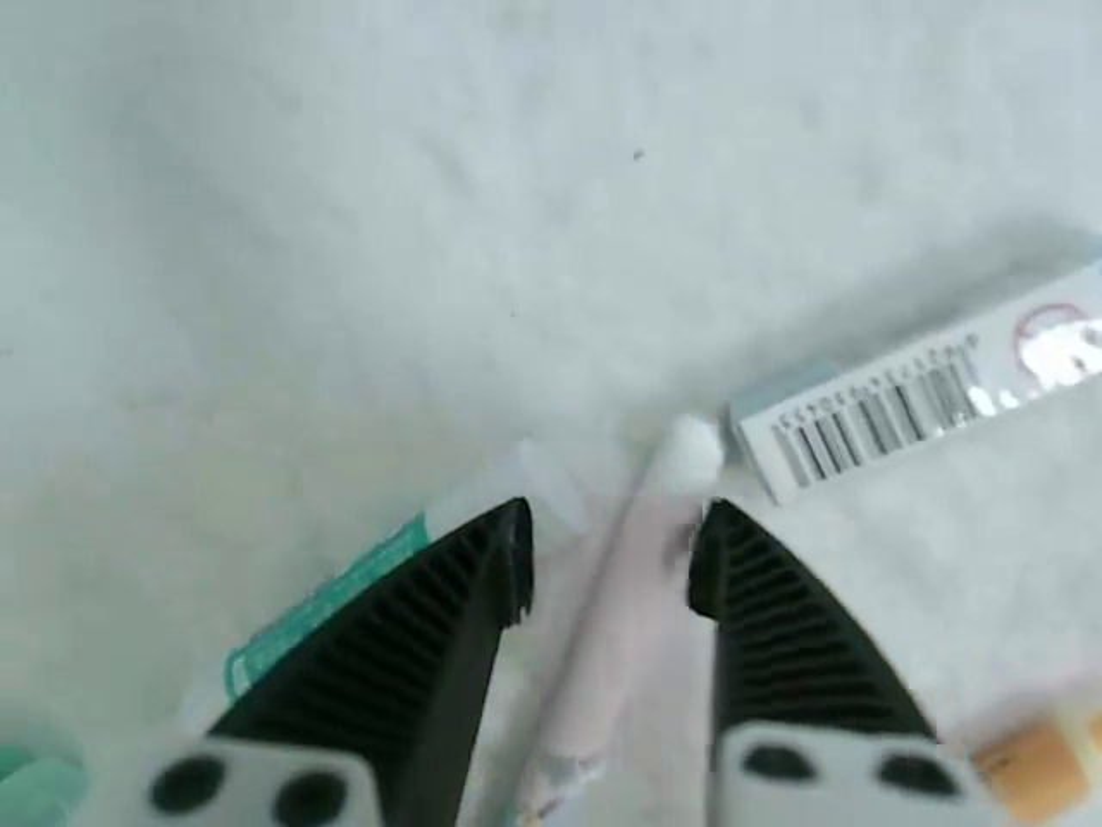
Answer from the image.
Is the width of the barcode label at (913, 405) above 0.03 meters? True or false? False
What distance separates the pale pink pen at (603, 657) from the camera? Close to 15.0 centimeters.
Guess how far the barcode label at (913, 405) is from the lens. About 12.7 centimeters.
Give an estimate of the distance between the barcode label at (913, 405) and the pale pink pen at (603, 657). roughly 7.3 centimeters
